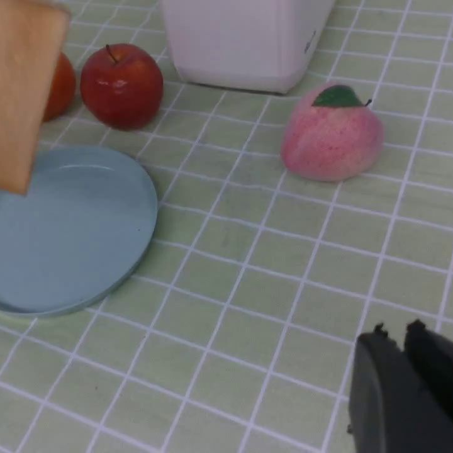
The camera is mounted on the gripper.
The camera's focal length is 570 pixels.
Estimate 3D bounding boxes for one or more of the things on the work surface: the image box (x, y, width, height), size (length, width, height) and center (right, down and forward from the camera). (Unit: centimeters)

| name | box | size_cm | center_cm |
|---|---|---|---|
| pink peach | [281, 82, 103, 99] | [7.2, 4.8, 7.9] | [8.4, -6.4, 47.0] |

